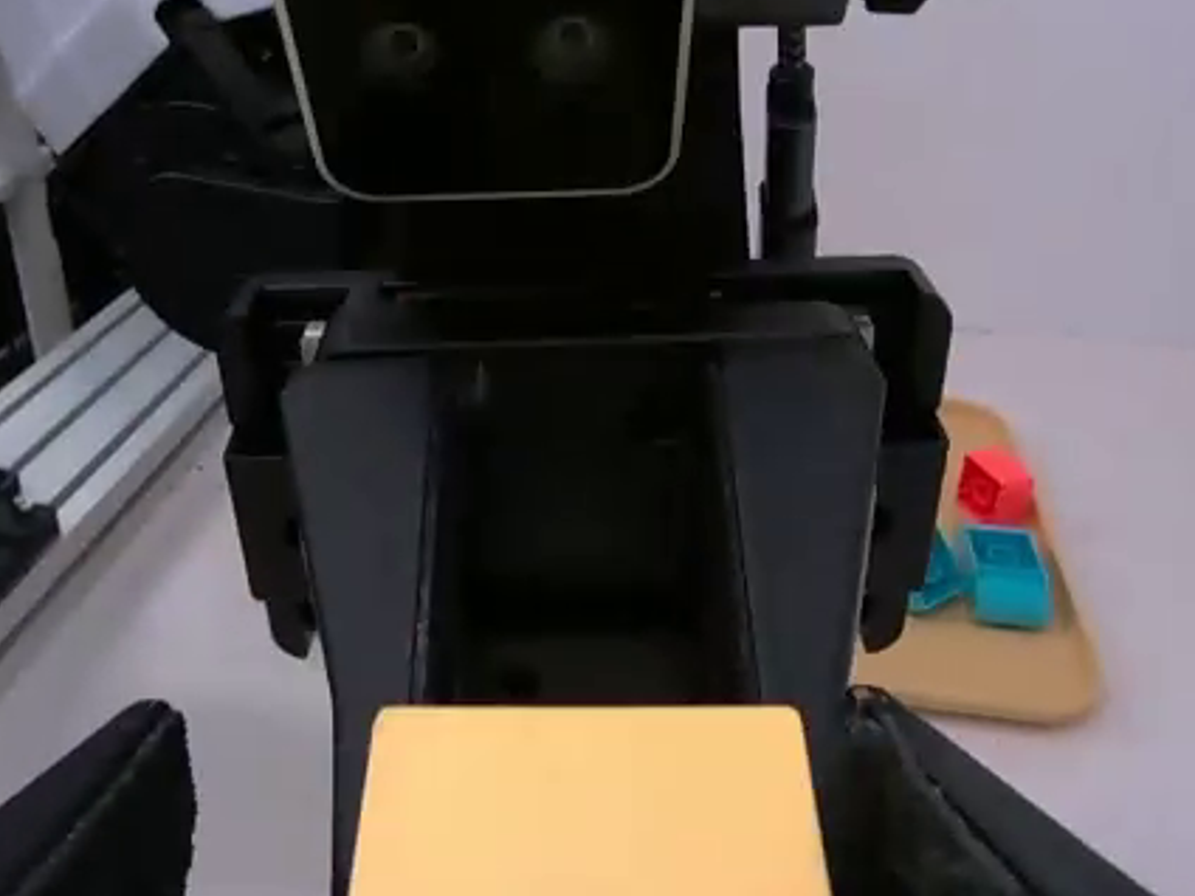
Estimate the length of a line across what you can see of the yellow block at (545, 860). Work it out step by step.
Actual size ≈ 3.2 cm
Edges: (356, 860), (824, 860)
Size in the image = 824 − 356 = 468 px
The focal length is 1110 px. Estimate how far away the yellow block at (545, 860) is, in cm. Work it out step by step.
Distance from the camera = focal length × actual size / size in the image = 1110 × 3.2 / 468 = 7.6 cm
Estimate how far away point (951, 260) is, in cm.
77.1
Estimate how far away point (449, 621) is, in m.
0.12
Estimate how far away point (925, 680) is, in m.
0.48
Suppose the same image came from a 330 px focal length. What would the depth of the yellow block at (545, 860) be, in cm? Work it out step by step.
Distance from the camera = focal length × actual size / size in the image = 330 × 3.2 / 468 = 2.3 cm
